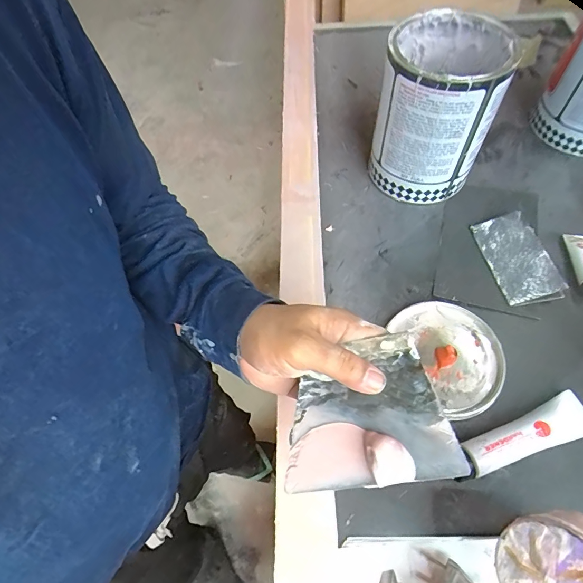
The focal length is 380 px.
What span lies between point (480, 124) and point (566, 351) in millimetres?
305

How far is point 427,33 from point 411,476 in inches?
21.96

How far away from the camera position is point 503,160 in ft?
2.20

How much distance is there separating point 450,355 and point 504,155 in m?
0.40

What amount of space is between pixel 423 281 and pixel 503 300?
10.8 cm

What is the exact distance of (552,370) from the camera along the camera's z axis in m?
0.46

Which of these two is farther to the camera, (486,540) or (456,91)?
(456,91)

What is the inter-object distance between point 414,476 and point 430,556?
226 mm

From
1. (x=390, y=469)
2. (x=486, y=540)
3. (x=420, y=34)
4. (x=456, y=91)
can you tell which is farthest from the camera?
(x=420, y=34)

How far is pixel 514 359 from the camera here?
47.9cm

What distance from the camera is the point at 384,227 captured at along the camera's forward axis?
62.8 centimetres

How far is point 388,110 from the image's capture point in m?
0.52

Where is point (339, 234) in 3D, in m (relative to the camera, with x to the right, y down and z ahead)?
(0.080, -0.093, 0.630)

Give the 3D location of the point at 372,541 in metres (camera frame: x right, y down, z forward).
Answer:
(0.085, 0.260, 0.394)

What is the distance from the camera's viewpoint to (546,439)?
1.336 ft

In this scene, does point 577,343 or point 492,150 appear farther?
point 492,150

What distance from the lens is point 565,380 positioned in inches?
17.97

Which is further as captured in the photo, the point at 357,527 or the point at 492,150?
the point at 492,150

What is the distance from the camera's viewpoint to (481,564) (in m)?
0.37

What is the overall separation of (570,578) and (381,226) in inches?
18.98

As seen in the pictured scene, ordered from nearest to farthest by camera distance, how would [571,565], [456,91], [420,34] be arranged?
[571,565], [456,91], [420,34]

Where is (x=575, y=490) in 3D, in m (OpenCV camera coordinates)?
(0.300, 0.210, 0.396)

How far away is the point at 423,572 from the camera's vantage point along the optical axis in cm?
37.6
